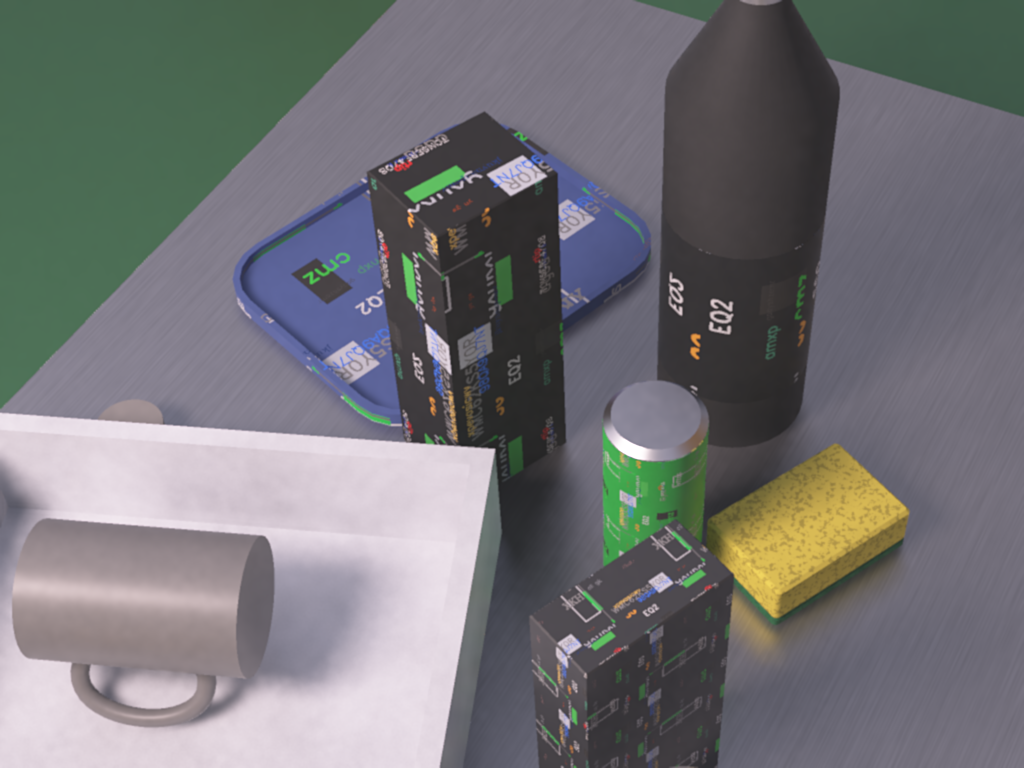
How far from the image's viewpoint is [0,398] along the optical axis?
1.96 metres

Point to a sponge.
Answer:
[807,532]

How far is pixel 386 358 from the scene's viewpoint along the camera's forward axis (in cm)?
108.9

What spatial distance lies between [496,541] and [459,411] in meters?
0.08

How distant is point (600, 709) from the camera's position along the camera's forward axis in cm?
76.4

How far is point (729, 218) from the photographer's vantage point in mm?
898

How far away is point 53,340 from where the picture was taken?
2.01m

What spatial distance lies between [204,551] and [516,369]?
0.20m

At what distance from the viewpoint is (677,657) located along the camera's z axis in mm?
782

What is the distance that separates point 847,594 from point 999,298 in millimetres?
252

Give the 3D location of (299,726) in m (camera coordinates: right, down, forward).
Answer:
(-0.111, 0.179, 0.919)

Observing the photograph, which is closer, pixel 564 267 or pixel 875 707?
pixel 875 707

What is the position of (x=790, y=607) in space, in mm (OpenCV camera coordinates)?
(150, 120, 945)

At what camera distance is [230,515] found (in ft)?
3.29

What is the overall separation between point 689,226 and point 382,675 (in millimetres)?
288

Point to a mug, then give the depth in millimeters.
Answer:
[144,607], 865 millimeters

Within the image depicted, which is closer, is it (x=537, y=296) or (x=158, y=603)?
(x=158, y=603)

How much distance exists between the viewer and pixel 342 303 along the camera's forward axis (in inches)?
44.16

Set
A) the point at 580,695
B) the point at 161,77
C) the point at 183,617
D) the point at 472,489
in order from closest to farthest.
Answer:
1. the point at 580,695
2. the point at 183,617
3. the point at 472,489
4. the point at 161,77
